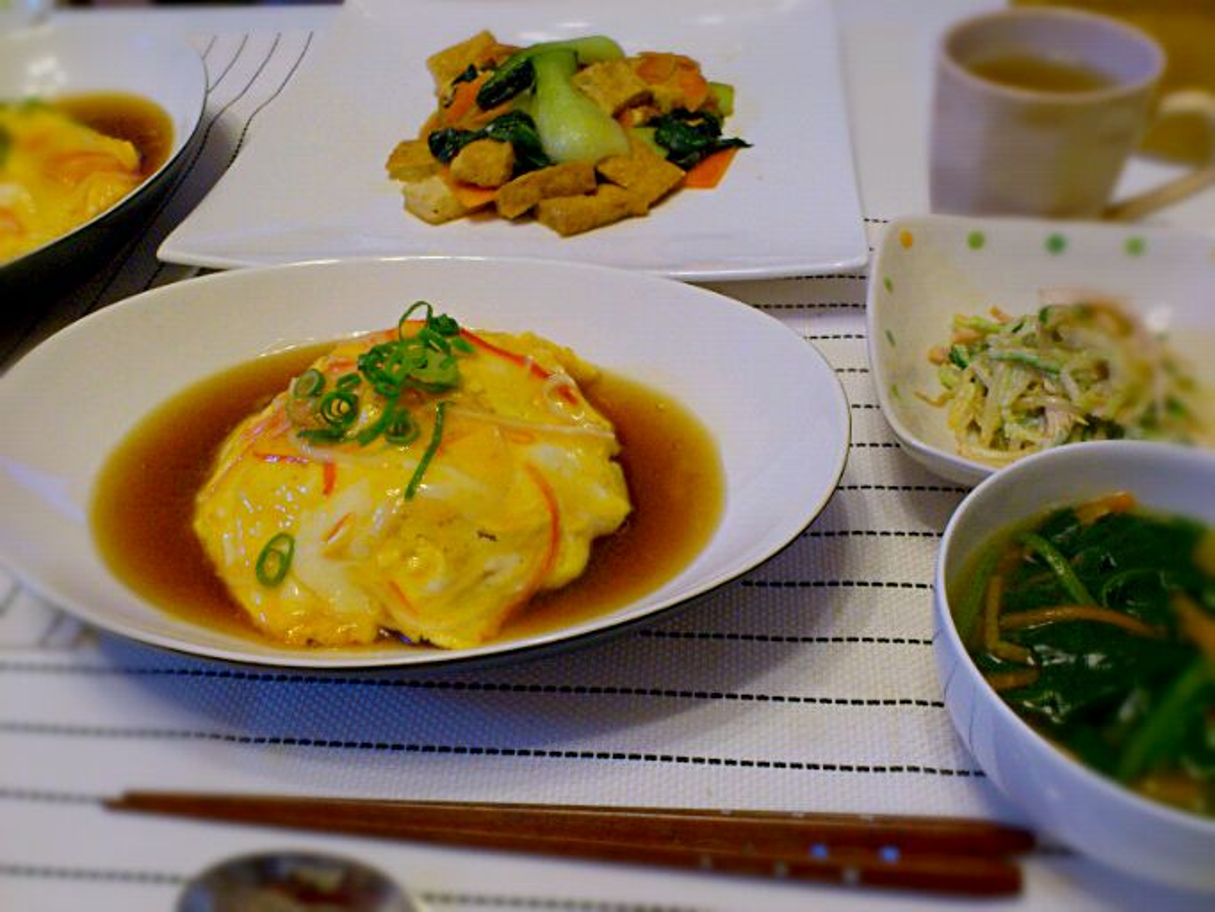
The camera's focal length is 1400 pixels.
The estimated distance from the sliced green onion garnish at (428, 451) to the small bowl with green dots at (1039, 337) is one hundred eighty-six millimetres.
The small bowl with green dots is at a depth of four hundred twenty-two millimetres.
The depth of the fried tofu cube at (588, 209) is five hundred forty-one millimetres.
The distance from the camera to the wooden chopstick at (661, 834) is three hundred fifty-five millimetres.
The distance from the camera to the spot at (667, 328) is four hundred eighty-one millimetres.
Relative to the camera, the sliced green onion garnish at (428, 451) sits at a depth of four hundred eight millimetres.
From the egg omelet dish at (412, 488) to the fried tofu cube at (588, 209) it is one hundred eighty millimetres.
